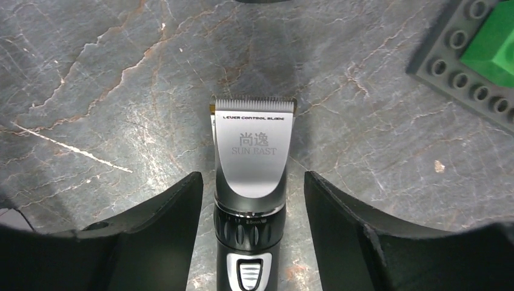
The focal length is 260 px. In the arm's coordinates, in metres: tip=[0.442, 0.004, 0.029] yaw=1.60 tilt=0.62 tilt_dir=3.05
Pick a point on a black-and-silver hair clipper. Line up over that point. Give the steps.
Black-and-silver hair clipper: at (252, 120)
Where the gripper would land: (253, 176)
Error right in the image ≈ -0.002 m
Error up in the image ≈ 0.034 m
Image right, in the arm's axes = (cos(yaw), sin(yaw)) = (cos(1.60), sin(1.60)) = (-0.029, 1.000)
Image up, in the arm's axes = (-sin(yaw), cos(yaw)) = (-1.000, -0.029)
Move = error right × image right + error up × image up = -0.002 × (-0.029, 1.000) + 0.034 × (-1.000, -0.029) = (-0.034, -0.003) m
Goal = tip + move = (0.442, 0.004) + (-0.034, -0.003) = (0.408, 0.001) m
Length of the move = √((-0.034)² + (-0.003)²) = 0.034 m
Lined up to begin with (within 0.02 m)? 0.034 ≥ 0.02, so no
